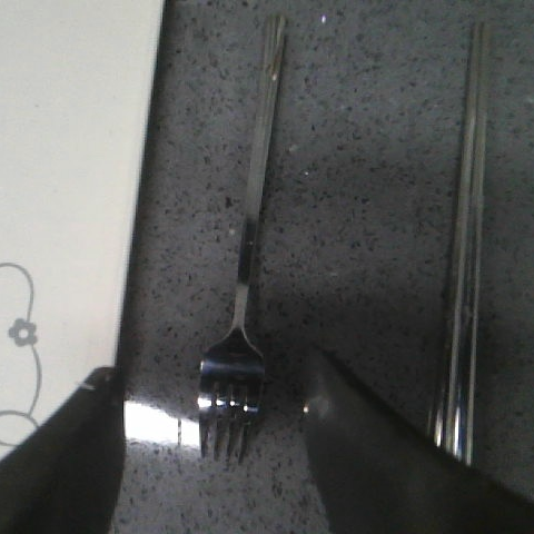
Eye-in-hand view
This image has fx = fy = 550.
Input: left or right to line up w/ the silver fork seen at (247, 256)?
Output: right
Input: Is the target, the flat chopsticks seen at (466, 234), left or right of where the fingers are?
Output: right
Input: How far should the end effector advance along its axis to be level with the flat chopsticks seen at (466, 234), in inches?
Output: 4.5
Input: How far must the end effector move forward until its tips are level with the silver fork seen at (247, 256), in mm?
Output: 112
